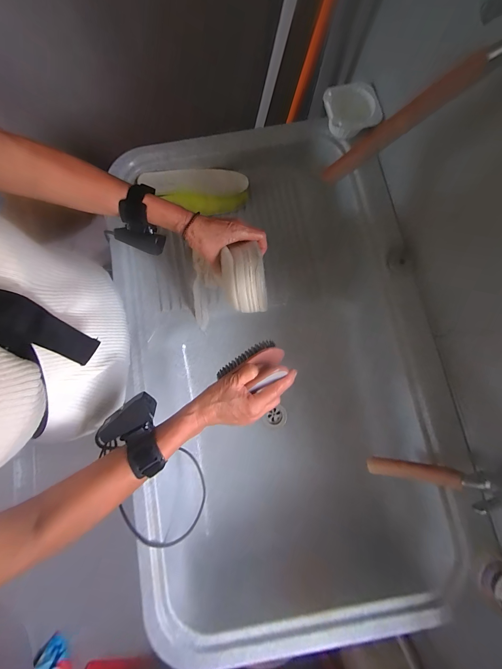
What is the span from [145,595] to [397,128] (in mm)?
747

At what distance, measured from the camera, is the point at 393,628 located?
46.6cm

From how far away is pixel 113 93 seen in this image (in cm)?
50.9

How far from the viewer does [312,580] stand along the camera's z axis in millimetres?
521

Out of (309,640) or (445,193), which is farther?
(309,640)

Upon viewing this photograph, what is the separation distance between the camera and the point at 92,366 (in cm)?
35.8

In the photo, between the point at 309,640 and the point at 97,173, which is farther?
the point at 309,640

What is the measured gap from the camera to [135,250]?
0.501m

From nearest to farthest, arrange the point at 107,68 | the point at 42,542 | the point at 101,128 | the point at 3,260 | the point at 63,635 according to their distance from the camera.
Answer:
the point at 3,260, the point at 42,542, the point at 107,68, the point at 101,128, the point at 63,635

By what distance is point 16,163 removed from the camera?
9.94 inches

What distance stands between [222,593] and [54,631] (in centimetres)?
139.2

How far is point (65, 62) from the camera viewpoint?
0.454 metres

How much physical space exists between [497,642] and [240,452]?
703mm

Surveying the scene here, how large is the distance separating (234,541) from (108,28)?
3.286 feet

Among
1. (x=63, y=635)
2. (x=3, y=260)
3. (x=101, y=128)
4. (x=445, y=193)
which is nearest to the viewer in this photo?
(x=3, y=260)

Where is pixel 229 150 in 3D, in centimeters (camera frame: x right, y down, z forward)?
(-4.9, -40.0, 52.6)

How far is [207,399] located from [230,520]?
413mm

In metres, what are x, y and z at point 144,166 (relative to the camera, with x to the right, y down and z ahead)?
(-0.228, -0.362, 0.516)

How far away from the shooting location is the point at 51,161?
0.903 ft

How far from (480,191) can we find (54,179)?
0.578 metres

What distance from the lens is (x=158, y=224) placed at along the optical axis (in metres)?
0.361

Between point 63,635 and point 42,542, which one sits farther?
point 63,635

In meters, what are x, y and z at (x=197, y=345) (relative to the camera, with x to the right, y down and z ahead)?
(-0.134, 0.017, 0.655)
